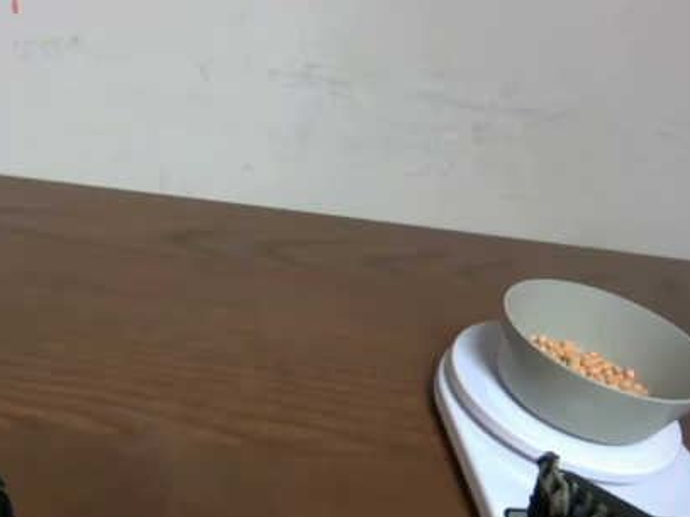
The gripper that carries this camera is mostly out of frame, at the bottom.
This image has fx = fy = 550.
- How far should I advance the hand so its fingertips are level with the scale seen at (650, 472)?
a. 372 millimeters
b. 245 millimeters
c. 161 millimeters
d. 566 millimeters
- c.
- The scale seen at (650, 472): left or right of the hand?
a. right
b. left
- a.
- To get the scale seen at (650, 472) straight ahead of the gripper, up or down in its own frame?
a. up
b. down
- b.
